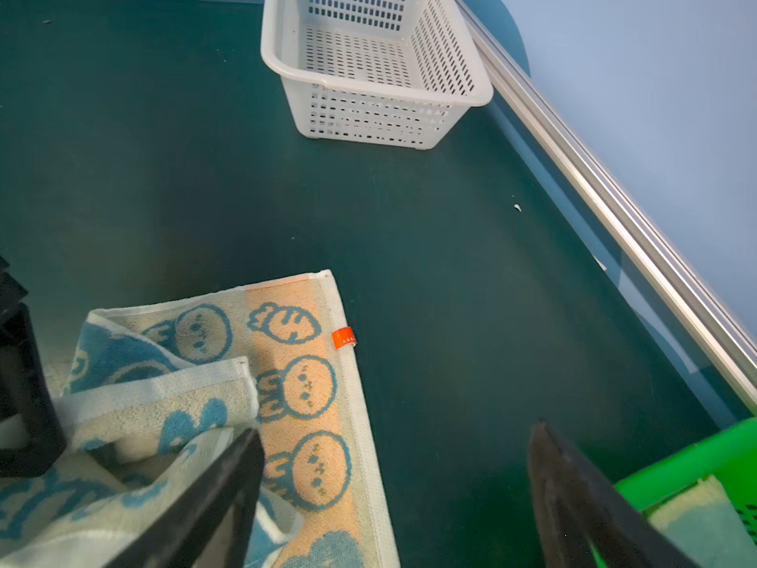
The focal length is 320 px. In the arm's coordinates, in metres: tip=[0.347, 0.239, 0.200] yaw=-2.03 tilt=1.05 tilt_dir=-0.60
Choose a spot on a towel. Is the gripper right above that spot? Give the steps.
Towel: pixel (698, 521)
Where the gripper would land: (321, 465)
Error right in the picture ≈ 0.298 m
Error up in the picture ≈ -0.038 m
Picture right, in the arm's axes = (cos(yaw), sin(yaw)) = (cos(-2.03), sin(-2.03)) = (-0.443, -0.896)
Picture up, in the arm's axes = (-sin(yaw), cos(yaw)) = (0.896, -0.443)
Move = error right * picture right + error up * picture up = 0.298 * (-0.443, -0.896) + (-0.038) * (0.896, -0.443) = (-0.166, -0.250) m
Target = tip + move = (0.347, 0.239) + (-0.166, -0.250) = (0.181, -0.011) m
Distance to move = sqrt((-0.166)^2 + (-0.250)^2) = 0.300 m
Lined up (within 0.02 m)? 0.300 >= 0.02, so no
